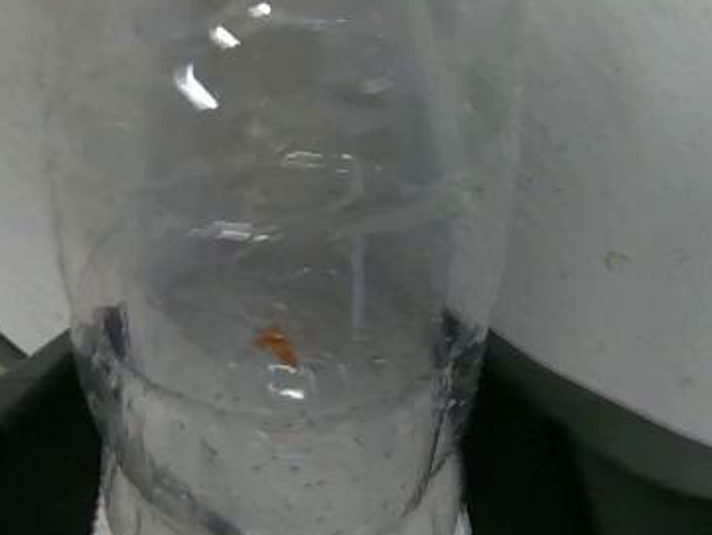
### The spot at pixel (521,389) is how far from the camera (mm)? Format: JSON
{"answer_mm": 103}

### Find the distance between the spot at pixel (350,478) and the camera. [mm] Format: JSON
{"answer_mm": 124}

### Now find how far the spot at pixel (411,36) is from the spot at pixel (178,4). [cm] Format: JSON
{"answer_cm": 3.8}

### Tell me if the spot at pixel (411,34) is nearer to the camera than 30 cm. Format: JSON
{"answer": true}

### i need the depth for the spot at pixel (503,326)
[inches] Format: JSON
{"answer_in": 6.1}

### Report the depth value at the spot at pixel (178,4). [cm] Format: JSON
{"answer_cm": 12.0}

